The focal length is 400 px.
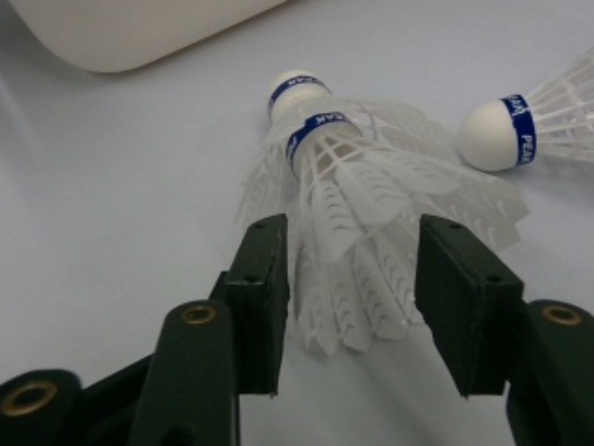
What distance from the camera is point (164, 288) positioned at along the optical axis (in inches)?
5.31

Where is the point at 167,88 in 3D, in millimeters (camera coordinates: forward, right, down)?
(187, -59, -62)

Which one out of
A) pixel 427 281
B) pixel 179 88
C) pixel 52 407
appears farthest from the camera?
pixel 179 88

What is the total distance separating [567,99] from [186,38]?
16.0 cm

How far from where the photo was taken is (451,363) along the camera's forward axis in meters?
0.076

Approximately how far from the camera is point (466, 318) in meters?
0.070

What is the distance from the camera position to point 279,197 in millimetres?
139

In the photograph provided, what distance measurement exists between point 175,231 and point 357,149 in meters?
0.077

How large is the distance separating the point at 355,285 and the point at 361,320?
0.016m

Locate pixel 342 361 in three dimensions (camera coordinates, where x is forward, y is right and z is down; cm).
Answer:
(12.0, 1.4, 4.1)

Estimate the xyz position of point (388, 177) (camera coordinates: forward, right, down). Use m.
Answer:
(0.095, 0.022, -0.011)

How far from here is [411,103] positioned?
0.176 m

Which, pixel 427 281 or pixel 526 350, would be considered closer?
pixel 526 350

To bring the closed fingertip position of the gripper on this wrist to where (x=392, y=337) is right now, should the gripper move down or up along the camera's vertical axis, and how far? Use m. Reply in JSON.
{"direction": "down", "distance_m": 0.029}

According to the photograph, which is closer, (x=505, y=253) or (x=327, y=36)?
(x=505, y=253)

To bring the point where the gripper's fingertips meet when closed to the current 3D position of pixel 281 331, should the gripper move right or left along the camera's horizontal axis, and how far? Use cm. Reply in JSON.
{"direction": "left", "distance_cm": 1.8}

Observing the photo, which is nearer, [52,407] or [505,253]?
[52,407]

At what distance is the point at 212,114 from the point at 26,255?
0.289 feet

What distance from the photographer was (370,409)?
0.368ft

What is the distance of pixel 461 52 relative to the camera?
193 millimetres

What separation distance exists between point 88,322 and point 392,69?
16.3cm

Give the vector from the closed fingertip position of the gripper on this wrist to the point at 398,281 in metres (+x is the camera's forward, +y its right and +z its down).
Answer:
(0.005, 0.015, 0.011)

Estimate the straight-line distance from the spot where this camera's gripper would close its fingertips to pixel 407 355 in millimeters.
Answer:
39

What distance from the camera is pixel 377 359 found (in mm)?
119

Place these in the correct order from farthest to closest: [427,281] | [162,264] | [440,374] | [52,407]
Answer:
[162,264], [440,374], [427,281], [52,407]

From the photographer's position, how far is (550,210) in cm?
14.4

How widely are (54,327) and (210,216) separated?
0.060 meters
